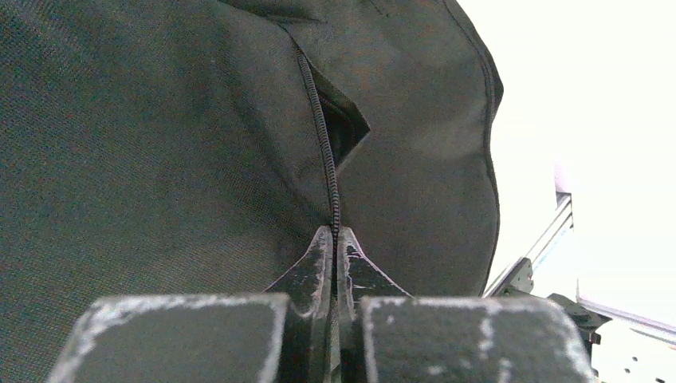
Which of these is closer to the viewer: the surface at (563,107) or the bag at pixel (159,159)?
The bag at pixel (159,159)
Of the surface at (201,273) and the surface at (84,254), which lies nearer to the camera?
The surface at (84,254)
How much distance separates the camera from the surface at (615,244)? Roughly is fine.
708 mm
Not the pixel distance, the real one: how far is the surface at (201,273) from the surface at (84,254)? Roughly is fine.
48 mm
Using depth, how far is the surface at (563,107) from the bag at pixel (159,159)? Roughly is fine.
721 mm
